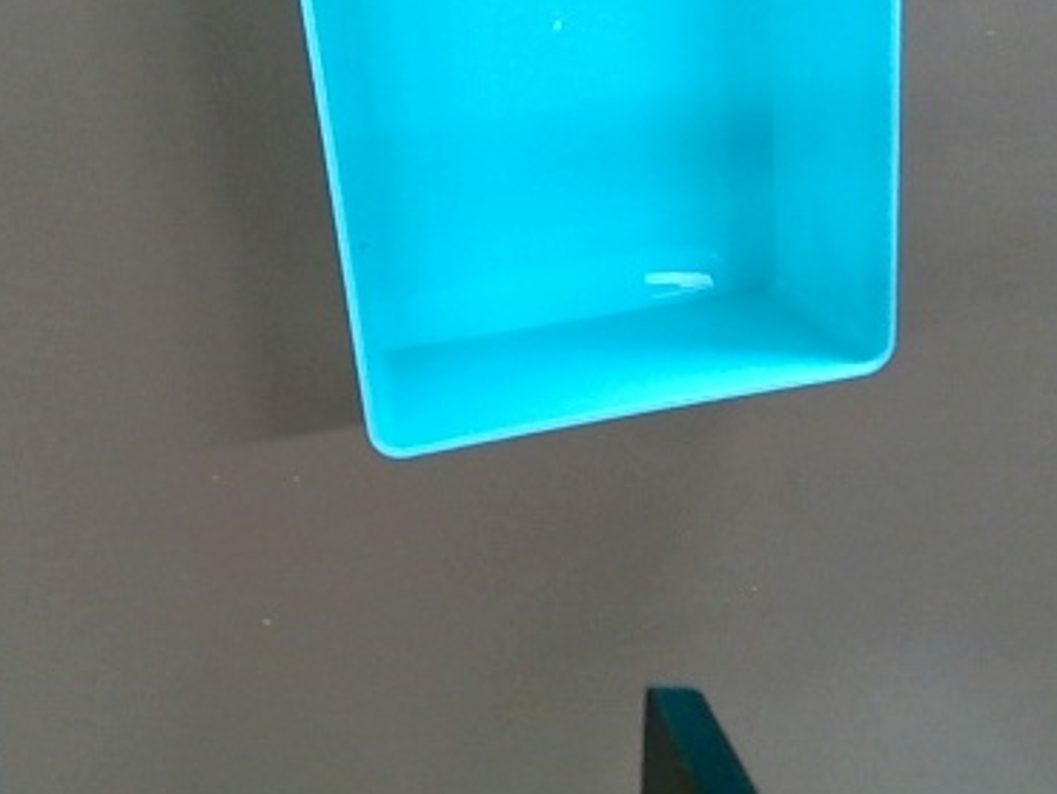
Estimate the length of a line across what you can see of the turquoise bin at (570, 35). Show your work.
Physical span ≈ 25.9 cm
Endpoints: (307, 35), (898, 35)
Span in the image = 898 − 307 = 591 px
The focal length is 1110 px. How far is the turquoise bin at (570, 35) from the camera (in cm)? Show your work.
Depth = focal length × physical span ÷ span in the image = 1110 × 25.9 ÷ 591 = 48.6 cm
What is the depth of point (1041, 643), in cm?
69.3
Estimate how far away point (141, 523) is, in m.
0.589
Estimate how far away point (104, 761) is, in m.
0.634
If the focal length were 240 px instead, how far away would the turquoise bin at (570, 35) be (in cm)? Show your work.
Depth = focal length × physical span ÷ span in the image = 240 × 25.9 ÷ 591 = 10.5 cm
